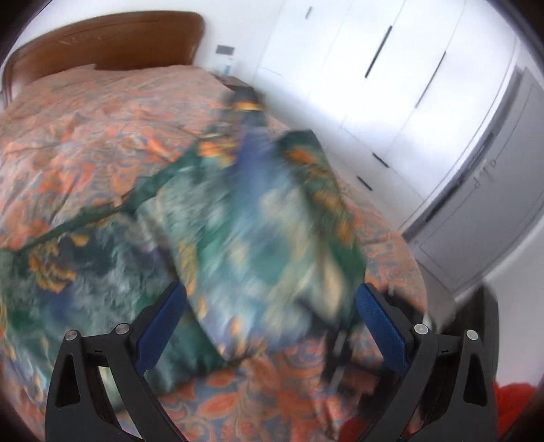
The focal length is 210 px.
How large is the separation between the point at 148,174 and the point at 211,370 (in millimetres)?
363

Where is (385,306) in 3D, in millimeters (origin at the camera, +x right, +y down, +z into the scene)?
(51, 35, 78)

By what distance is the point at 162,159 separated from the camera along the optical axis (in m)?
0.400

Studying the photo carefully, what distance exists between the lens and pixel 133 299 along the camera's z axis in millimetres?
192

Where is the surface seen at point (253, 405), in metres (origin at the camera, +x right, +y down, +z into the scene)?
(-0.021, 0.216, 0.186)

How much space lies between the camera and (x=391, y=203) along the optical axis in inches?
48.99

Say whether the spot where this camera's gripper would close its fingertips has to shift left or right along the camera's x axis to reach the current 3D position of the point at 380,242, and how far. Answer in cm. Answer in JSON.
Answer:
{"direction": "right", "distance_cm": 27.7}

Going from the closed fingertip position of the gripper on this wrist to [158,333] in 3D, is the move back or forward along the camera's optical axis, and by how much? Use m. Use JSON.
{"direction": "back", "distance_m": 0.060}

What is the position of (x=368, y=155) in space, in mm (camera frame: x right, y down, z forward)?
(643, -468, 1222)

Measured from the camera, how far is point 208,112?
635 mm

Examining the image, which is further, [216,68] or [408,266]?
[216,68]

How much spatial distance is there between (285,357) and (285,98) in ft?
5.533

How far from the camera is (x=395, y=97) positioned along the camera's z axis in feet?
2.995

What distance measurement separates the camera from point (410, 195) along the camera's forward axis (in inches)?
44.18

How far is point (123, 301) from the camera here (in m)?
0.185

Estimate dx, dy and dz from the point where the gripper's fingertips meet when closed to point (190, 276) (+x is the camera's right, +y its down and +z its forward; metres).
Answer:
(-0.090, 0.021, 0.088)

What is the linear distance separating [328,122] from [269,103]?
571 millimetres

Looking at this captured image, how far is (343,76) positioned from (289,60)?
1.548 ft

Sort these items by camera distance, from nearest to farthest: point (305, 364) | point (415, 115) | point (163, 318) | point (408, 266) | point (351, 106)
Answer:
point (163, 318) < point (305, 364) < point (408, 266) < point (415, 115) < point (351, 106)

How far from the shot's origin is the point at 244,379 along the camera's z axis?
210 millimetres

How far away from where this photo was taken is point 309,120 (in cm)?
139.7

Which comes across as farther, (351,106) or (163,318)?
(351,106)

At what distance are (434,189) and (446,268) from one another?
2.393ft

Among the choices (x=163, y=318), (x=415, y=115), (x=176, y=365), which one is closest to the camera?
(x=163, y=318)

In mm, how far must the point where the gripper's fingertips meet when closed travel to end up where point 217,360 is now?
164

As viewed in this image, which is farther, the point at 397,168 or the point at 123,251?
the point at 397,168

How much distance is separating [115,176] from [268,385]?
1.495 ft
